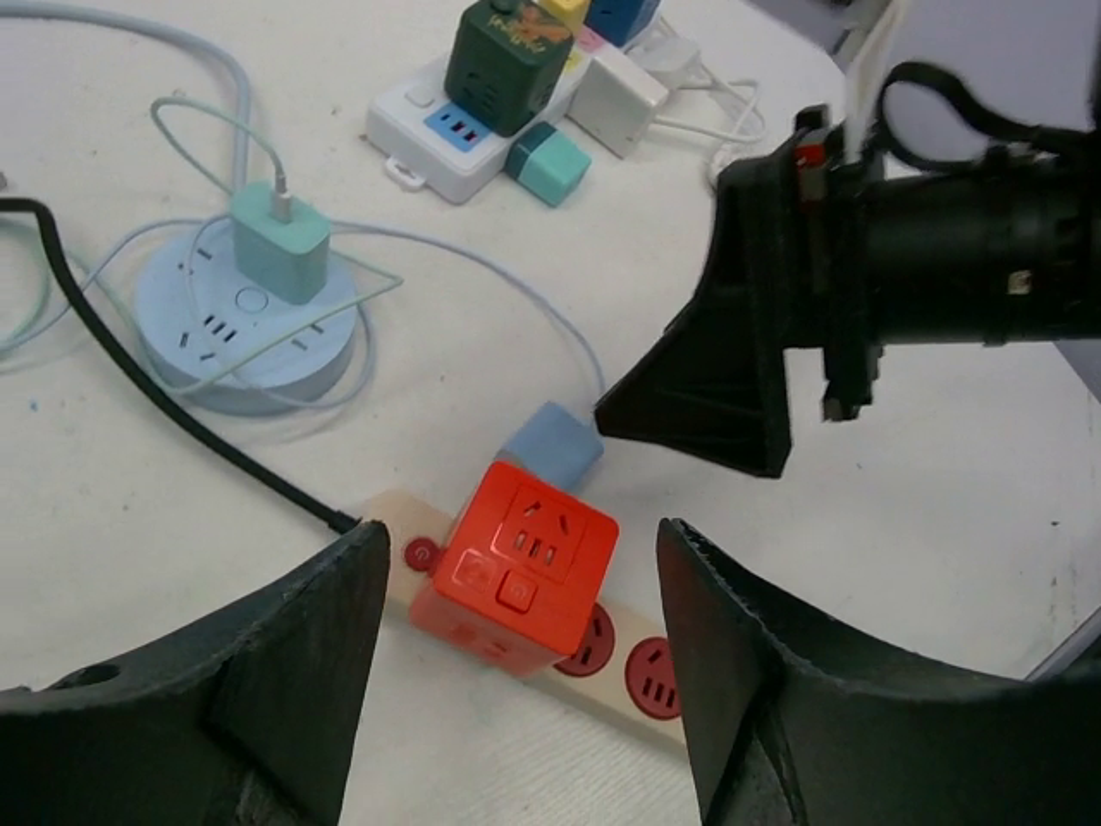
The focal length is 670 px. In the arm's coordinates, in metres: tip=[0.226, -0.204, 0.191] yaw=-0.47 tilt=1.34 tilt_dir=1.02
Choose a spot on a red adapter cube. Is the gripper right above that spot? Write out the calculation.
Red adapter cube: at (510, 592)
Where the gripper would land: (411, 653)
Gap right in the picture ≈ 0.023 m
Gap up in the picture ≈ 0.010 m
Picture right, in the arm's axes = (cos(yaw), sin(yaw)) = (cos(-0.47), sin(-0.47)) = (0.892, -0.453)
Picture up, in the arm's axes = (-sin(yaw), cos(yaw)) = (0.453, 0.892)
Move = gap right × picture right + gap up × picture up = 0.023 × (0.892, -0.453) + 0.010 × (0.453, 0.892) = (0.025, -0.001) m
Goal = tip + move = (0.226, -0.204) + (0.025, -0.001) = (0.251, -0.205) m
Length of the move = √(0.025² + (-0.001)²) = 0.025 m
Lined up (within 0.02 m)? 0.025 ≥ 0.02, so no
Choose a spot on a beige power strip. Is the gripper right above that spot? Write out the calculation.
Beige power strip: at (410, 520)
Where the gripper would land: (411, 653)
Gap right in the picture ≈ -0.008 m
Gap up in the picture ≈ 0.054 m
Picture right, in the arm's axes = (cos(yaw), sin(yaw)) = (cos(-0.47), sin(-0.47)) = (0.892, -0.453)
Picture up, in the arm's axes = (-sin(yaw), cos(yaw)) = (0.453, 0.892)
Move = gap right × picture right + gap up × picture up = -0.008 × (0.892, -0.453) + 0.054 × (0.453, 0.892) = (0.017, 0.052) m
Goal = tip + move = (0.226, -0.204) + (0.017, 0.052) = (0.243, -0.152) m
Length of the move = √(0.017² + 0.052²) = 0.055 m
Lined up (within 0.02 m)? 0.055 ≥ 0.02, so no
